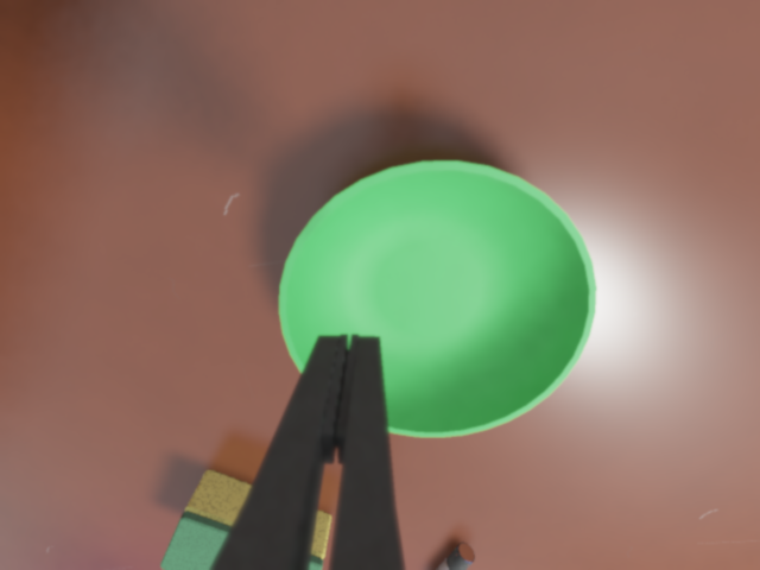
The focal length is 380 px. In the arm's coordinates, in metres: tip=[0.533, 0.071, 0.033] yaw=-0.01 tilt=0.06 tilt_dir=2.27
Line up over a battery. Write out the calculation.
Battery: at (458, 558)
Where the gripper would land: (370, 252)
Gap right in the image ≈ 0.067 m
Gap up in the image ≈ -0.235 m
Image right, in the arm's axes = (cos(yaw), sin(yaw)) = (cos(-0.01), sin(-0.01)) = (1.000, -0.010)
Image up, in the arm's axes = (-sin(yaw), cos(yaw)) = (0.010, 1.000)
Move = gap right × image right + gap up × image up = 0.067 × (1.000, -0.010) + (-0.235) × (0.010, 1.000) = (0.065, -0.236) m
Goal = tip + move = (0.533, 0.071) + (0.065, -0.236) = (0.598, -0.165) m
Distance to move = √(0.065² + (-0.236)²) = 0.245 m
Lined up before moving (within 0.02 m)? 0.245 ≥ 0.02, so no
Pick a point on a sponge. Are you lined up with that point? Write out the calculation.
Sponge: at (216, 521)
Where the gripper would land: (370, 252)
Gap right in the image ≈ -0.096 m
Gap up in the image ≈ -0.177 m
Image right, in the arm's axes = (cos(yaw), sin(yaw)) = (cos(-0.01), sin(-0.01)) = (1.000, -0.010)
Image up, in the arm's axes = (-sin(yaw), cos(yaw)) = (0.010, 1.000)
Move = gap right × image right + gap up × image up = -0.096 × (1.000, -0.010) + (-0.177) × (0.010, 1.000) = (-0.098, -0.176) m
Goal = tip + move = (0.533, 0.071) + (-0.098, -0.176) = (0.435, -0.105) m
Distance to move = √((-0.098)² + (-0.176)²) = 0.201 m
Lined up (within 0.02 m)? 0.201 ≥ 0.02, so no
